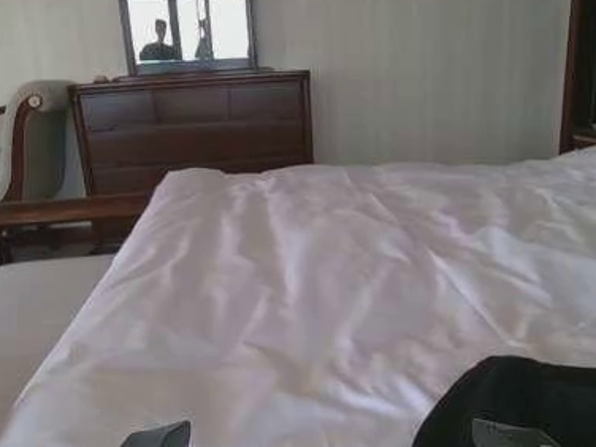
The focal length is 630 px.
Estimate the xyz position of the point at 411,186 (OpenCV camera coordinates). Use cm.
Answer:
(25.4, -8.1, 141.8)

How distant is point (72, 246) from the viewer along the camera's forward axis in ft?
10.938

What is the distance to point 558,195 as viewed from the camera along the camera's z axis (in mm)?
1299

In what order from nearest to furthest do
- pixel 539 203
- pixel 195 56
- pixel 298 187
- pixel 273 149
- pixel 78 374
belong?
pixel 78 374, pixel 539 203, pixel 298 187, pixel 273 149, pixel 195 56

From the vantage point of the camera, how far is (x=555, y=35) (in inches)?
146.14

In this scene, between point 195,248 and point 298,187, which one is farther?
point 298,187

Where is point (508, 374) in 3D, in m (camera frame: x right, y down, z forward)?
(0.166, 0.120, 0.484)

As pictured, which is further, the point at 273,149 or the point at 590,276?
the point at 273,149

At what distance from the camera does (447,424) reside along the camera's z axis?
45.9 centimetres

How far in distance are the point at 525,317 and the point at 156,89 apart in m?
2.665

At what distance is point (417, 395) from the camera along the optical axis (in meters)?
0.522

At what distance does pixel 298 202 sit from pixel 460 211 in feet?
1.048

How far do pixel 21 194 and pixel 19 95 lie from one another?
430 millimetres

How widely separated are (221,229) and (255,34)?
8.567ft

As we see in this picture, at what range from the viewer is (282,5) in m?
3.511

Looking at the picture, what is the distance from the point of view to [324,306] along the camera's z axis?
28.20 inches

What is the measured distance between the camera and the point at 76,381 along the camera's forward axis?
1.672 feet

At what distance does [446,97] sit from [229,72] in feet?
4.262

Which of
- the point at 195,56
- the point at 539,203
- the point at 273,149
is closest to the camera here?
the point at 539,203

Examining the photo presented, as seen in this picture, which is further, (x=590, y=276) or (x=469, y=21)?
(x=469, y=21)

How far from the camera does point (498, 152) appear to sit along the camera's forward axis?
12.554 feet

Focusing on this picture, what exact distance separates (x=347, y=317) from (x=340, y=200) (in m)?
0.593

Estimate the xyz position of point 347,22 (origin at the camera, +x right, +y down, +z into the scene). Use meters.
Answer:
(0.275, -1.093, 3.570)
